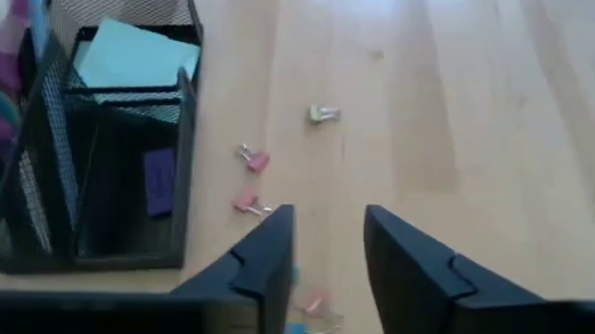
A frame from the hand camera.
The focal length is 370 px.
Q: How far does the organizer at (97, 145) lie from the point of view of this shot? Use centimeters. Round it. Leave out the unit.
A: 24
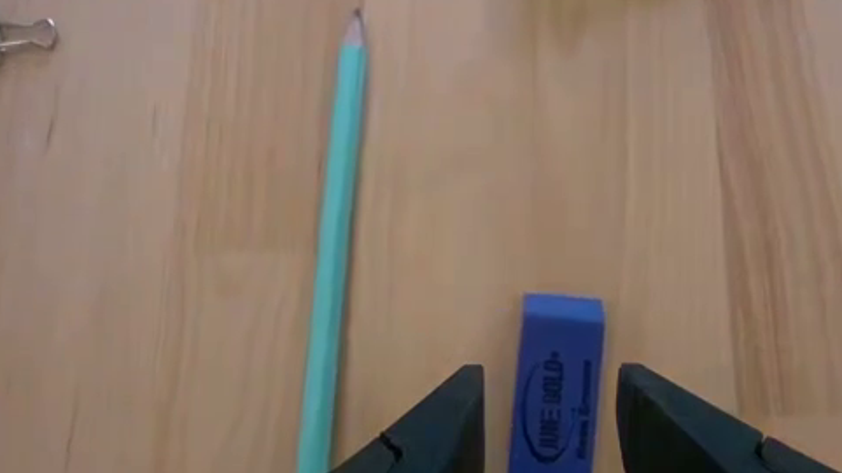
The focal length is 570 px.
Q: How far does the small purple-blue eraser at (555, 402) lie from the point of view of this shot? Use centimeters. Round it. Leave out the unit.
A: 14
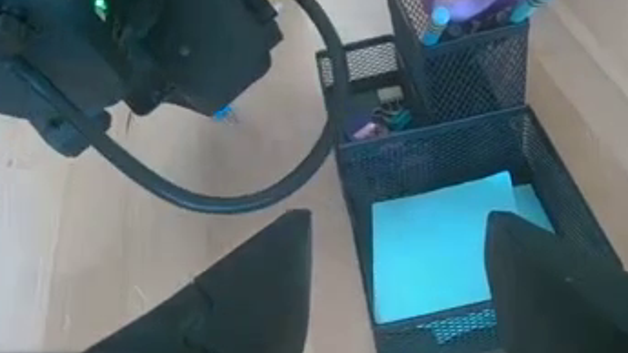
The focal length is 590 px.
Q: How far does the organizer at (452, 248) lie from the point of view of this shot? Use centimeters. Round it. Leave out the unit.
A: 29
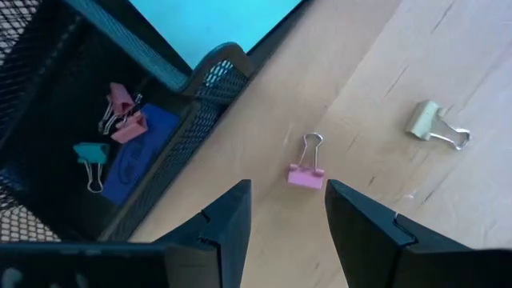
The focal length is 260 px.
Q: How far does the beige clip at (433, 126) lie from the point of view of this shot? Use centimeters. Round it. Leave out the unit.
A: 12
